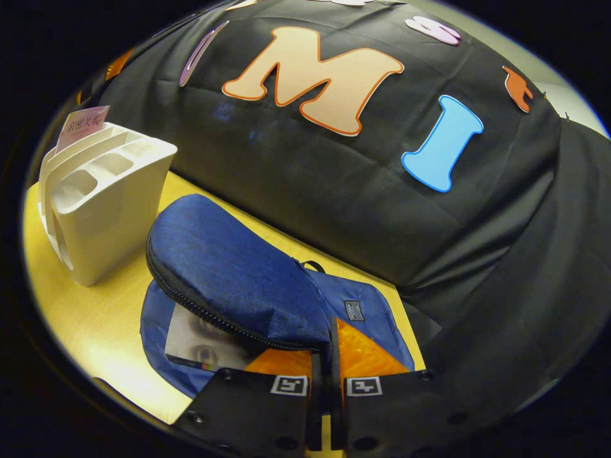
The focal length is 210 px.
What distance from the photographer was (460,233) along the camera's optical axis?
0.477 meters

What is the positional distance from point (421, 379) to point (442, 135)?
54.6 cm

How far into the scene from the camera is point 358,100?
1.212 feet

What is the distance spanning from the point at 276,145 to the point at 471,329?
0.935 metres

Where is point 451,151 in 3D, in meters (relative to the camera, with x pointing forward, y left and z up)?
(0.384, -0.361, 0.230)

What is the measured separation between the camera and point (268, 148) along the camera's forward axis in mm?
471

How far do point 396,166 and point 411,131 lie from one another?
0.111 meters

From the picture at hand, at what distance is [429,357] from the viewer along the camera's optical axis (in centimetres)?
56.9

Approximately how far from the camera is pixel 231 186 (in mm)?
547

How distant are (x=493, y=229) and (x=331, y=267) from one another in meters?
0.548

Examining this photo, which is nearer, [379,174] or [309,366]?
[309,366]

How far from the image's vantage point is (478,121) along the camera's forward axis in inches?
12.57

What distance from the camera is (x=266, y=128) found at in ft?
1.459

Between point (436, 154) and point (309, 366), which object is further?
point (436, 154)

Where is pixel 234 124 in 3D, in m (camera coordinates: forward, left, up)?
(0.451, 0.196, 0.311)

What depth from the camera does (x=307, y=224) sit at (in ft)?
1.822

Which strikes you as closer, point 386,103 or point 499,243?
point 386,103
